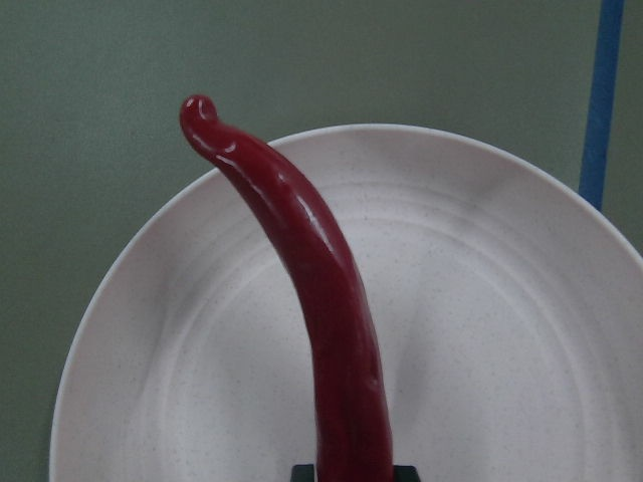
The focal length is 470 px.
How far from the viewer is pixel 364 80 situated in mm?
233

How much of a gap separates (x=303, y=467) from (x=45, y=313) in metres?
0.15

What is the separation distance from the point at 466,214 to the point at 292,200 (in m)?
0.08

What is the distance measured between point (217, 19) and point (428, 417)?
0.742 ft

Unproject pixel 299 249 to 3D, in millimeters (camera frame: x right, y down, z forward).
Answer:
(-7, 2, 152)

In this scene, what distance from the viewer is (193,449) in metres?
0.18

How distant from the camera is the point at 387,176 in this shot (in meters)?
0.20

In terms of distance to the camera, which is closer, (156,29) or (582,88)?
(582,88)

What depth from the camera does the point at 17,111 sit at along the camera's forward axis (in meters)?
0.25

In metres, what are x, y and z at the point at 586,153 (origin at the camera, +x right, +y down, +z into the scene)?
(0.118, -0.041, 0.209)

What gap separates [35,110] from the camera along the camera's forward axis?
252 millimetres

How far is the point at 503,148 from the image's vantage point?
21.3 centimetres

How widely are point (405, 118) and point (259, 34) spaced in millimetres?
93

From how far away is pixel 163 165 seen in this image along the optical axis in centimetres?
23.3

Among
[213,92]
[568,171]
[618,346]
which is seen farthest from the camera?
[213,92]

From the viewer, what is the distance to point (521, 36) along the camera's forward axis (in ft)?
0.75

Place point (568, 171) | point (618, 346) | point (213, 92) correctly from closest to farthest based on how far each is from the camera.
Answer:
point (618, 346), point (568, 171), point (213, 92)

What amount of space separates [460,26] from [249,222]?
0.15 metres

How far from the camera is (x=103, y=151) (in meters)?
0.24

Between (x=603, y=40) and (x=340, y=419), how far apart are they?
21.6 cm

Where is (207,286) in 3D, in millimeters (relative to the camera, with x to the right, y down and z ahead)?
(-49, 18, 200)

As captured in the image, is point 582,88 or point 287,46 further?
point 287,46

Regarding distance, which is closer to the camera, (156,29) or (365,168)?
(365,168)
